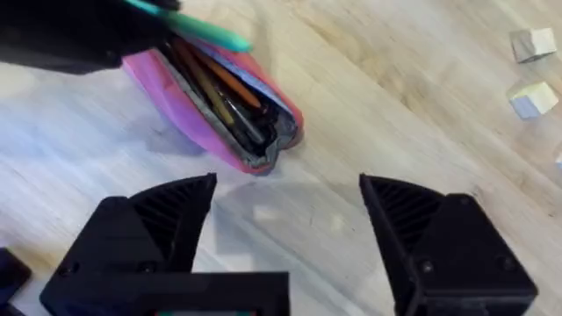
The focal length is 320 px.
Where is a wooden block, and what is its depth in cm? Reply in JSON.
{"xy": [533, 42], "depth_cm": 38.4}
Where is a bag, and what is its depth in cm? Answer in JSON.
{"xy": [244, 132], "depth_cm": 33.5}
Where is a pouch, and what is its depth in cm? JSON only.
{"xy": [151, 67], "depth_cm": 29.6}
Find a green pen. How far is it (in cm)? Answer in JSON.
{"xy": [186, 25], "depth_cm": 18.5}
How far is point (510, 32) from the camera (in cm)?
41.5
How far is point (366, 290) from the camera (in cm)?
38.2
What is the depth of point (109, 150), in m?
0.364
